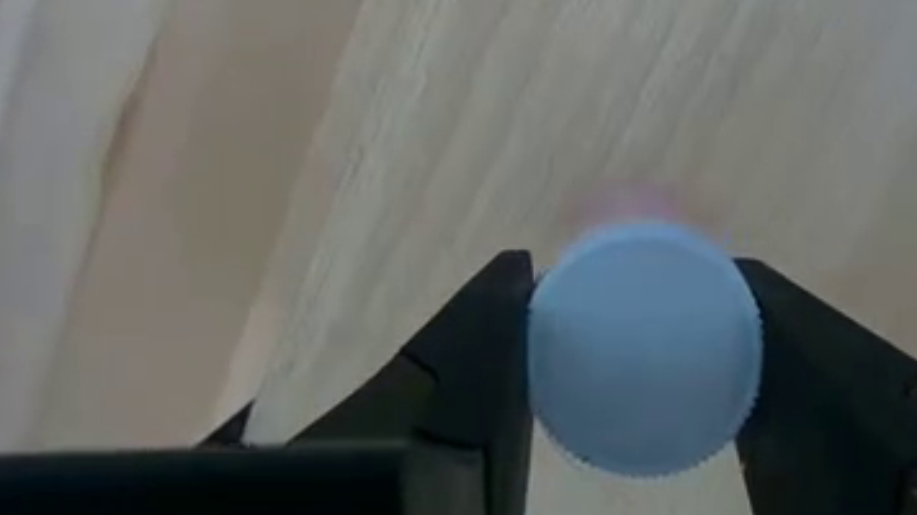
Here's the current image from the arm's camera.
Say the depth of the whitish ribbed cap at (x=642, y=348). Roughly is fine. Approximately 9cm
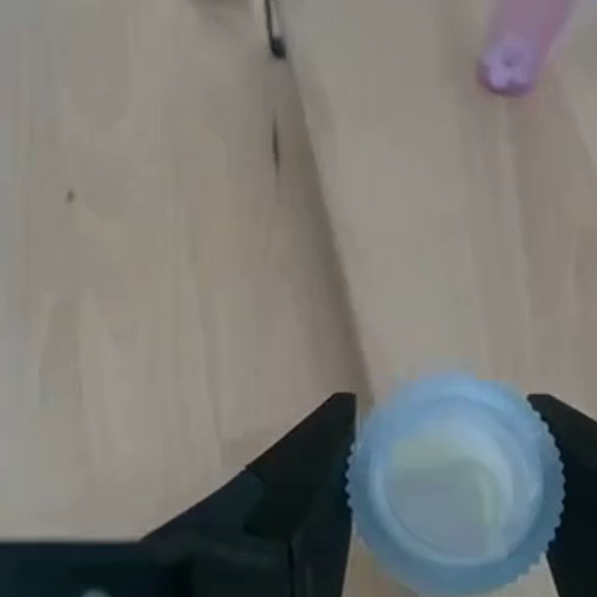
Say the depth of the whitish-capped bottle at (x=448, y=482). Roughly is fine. Approximately 8cm
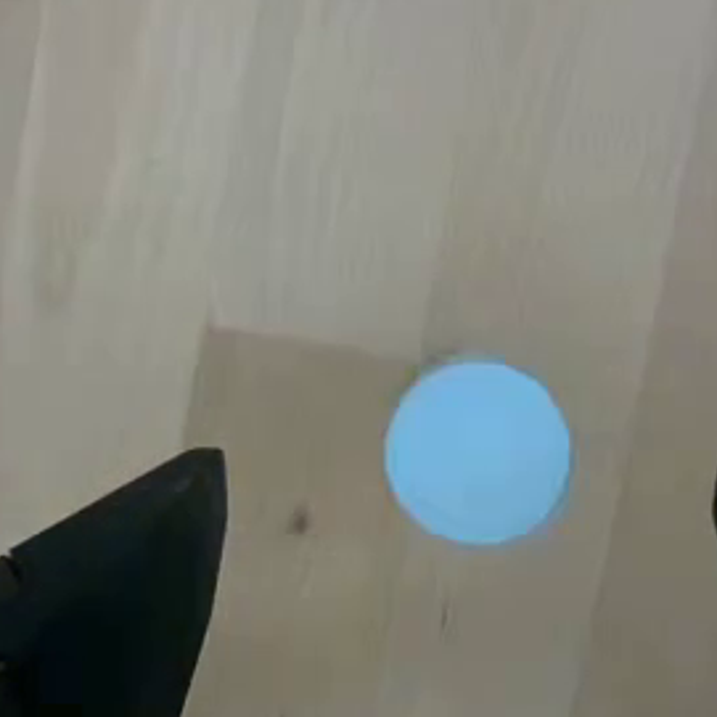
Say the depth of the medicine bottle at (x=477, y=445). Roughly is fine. Approximately 12cm
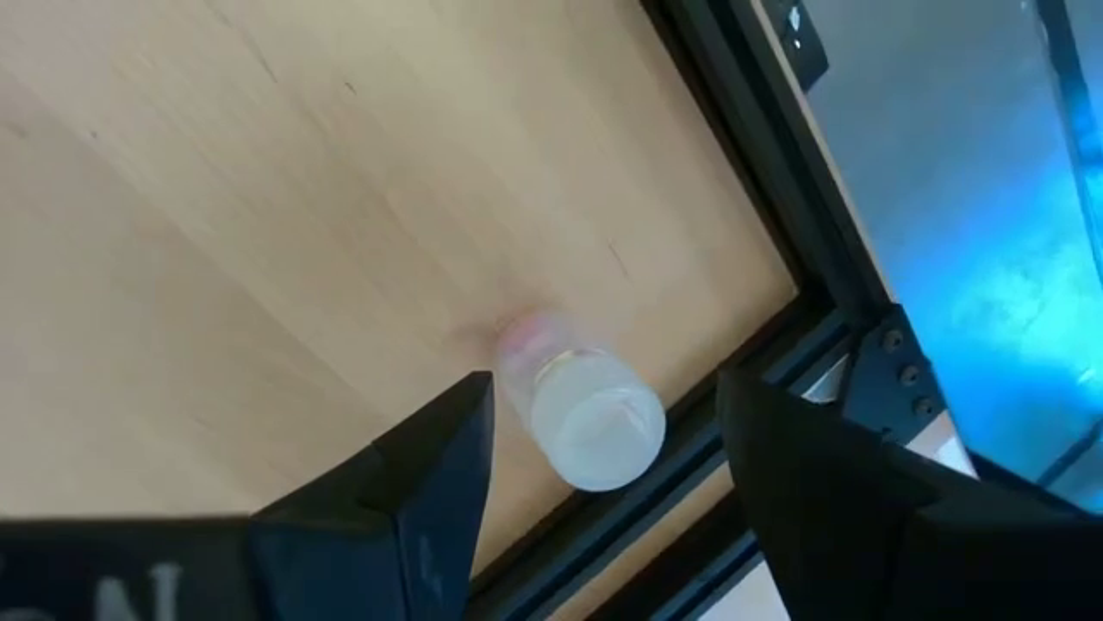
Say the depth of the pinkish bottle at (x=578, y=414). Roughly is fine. Approximately 14cm
